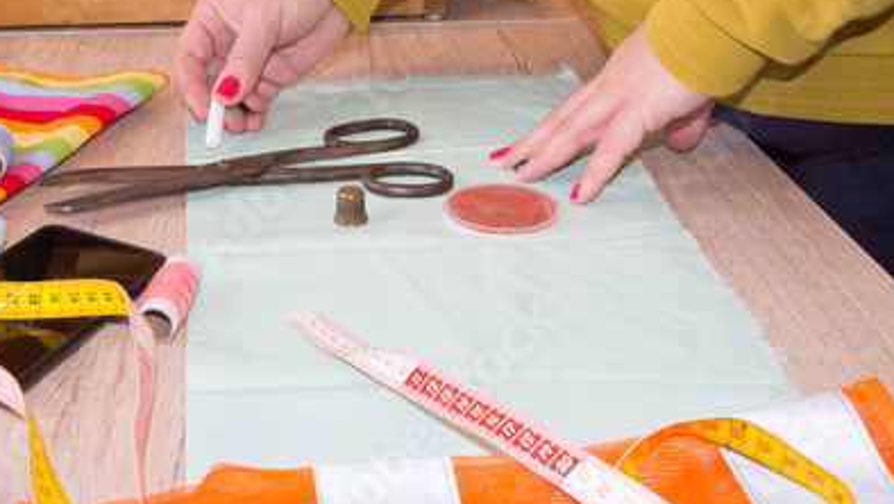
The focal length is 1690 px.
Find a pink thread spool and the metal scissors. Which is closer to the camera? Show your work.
Pink thread spool: pixel (171, 296), depth ~ 89.2 cm
Metal scissors: pixel (271, 169), depth ~ 104.2 cm
Compare the depths: 89.2 < 104.2
Closer: pink thread spool
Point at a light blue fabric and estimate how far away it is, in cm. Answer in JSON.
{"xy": [450, 296], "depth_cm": 91.7}
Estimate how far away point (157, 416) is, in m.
0.83
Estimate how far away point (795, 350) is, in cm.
87.4
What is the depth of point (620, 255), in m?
0.96
